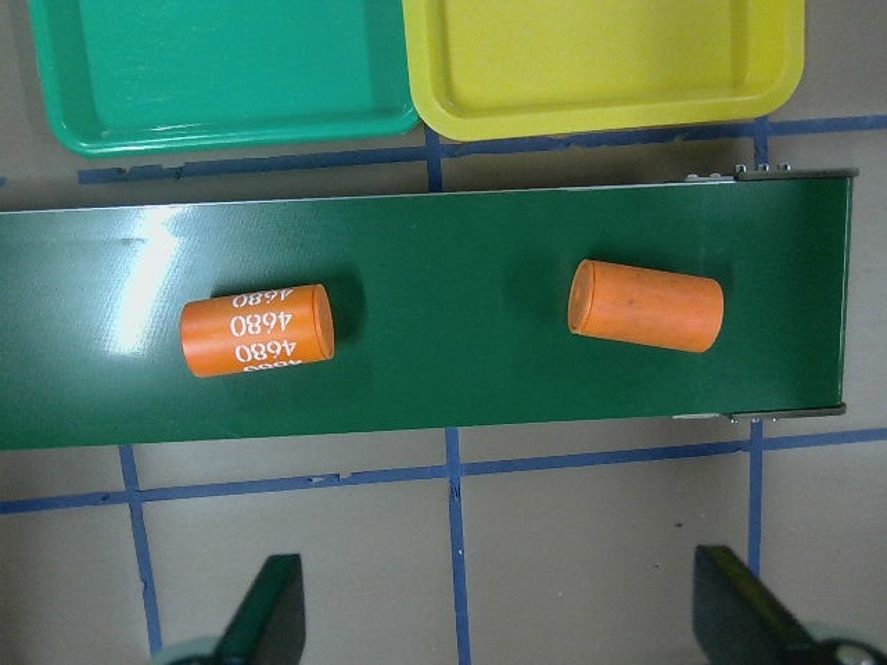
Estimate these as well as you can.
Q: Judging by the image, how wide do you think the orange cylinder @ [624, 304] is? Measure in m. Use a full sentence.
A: The orange cylinder @ [624, 304] is roughly 0.05 m across.
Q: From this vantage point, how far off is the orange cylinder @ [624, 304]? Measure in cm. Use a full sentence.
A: From where the picture was taken, the orange cylinder @ [624, 304] is about 38 cm away.
